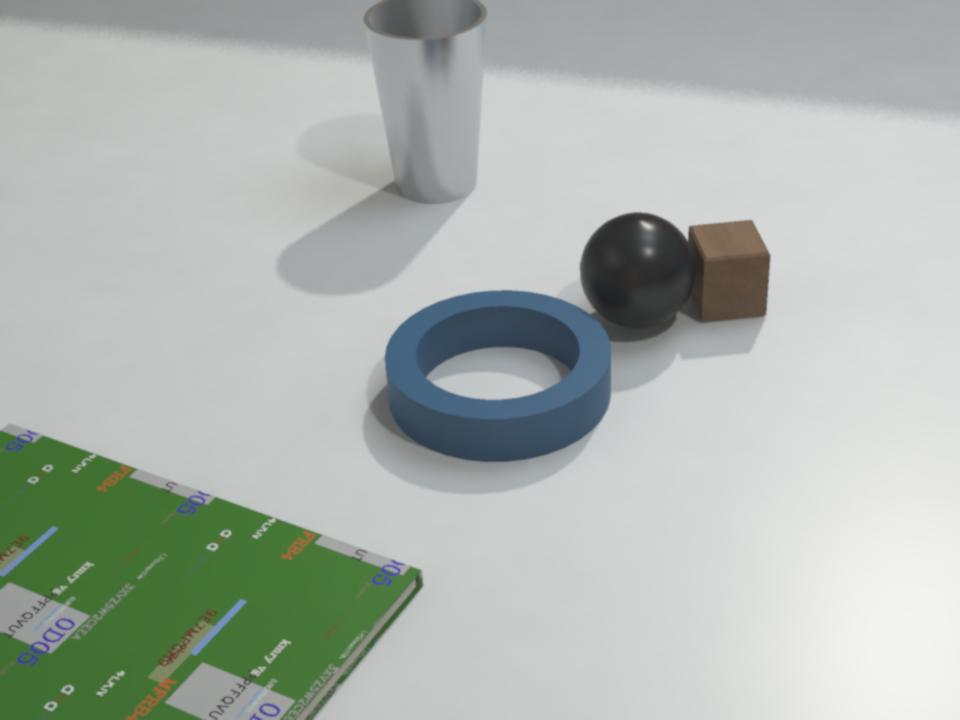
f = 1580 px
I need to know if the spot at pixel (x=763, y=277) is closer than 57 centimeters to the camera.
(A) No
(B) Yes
A

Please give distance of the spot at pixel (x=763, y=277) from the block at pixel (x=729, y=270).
1.8 centimeters

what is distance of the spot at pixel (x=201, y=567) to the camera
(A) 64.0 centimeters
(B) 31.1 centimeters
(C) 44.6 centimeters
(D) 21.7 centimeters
A

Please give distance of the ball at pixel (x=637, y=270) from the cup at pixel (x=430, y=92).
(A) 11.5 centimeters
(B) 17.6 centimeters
B

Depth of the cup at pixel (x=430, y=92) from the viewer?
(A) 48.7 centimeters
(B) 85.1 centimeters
B

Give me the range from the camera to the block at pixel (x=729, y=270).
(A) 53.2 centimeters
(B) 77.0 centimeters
B

